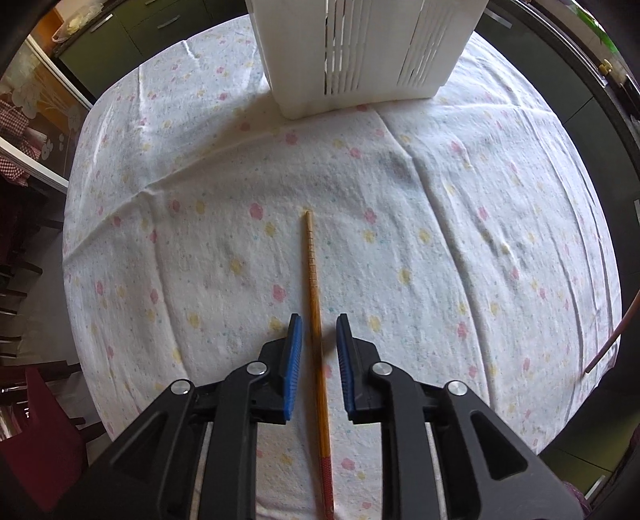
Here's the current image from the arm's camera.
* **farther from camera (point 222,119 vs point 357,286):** point 222,119
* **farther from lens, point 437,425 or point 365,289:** point 365,289
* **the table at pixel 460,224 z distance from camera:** 5.5 in
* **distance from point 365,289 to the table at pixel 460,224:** 3.0 in
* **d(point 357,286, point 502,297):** 4.1 in
